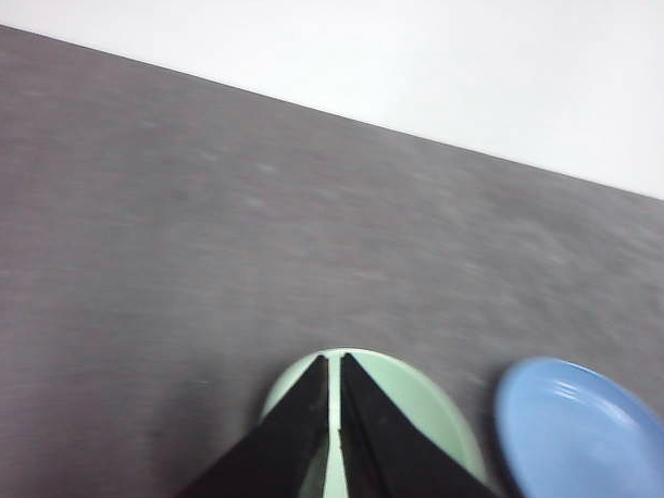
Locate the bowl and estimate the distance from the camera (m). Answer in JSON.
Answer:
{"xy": [426, 407], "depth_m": 0.339}

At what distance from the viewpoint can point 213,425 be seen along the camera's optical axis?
0.324 m

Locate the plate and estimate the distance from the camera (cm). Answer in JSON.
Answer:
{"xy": [581, 440], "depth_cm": 42.4}

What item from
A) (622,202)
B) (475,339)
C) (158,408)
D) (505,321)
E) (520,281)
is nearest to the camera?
(158,408)

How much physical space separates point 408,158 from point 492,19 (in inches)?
8.94

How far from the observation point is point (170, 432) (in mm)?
311

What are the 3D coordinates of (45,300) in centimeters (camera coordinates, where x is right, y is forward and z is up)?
(-20.0, 34.7, -3.6)

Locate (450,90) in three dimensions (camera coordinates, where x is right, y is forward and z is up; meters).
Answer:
(0.186, 0.775, 0.248)

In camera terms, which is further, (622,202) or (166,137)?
(622,202)

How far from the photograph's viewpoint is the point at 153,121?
57.0 centimetres

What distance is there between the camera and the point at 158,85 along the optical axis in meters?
0.634

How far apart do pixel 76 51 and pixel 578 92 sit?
75.5cm

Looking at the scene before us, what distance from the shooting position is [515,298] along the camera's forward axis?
0.569 m

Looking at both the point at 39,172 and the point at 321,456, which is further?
the point at 39,172

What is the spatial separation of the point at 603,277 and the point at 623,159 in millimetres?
377

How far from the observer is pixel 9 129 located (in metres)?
0.468

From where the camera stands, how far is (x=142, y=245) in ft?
1.375

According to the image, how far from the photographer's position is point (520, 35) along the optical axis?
2.416 ft

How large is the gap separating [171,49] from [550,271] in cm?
57.7
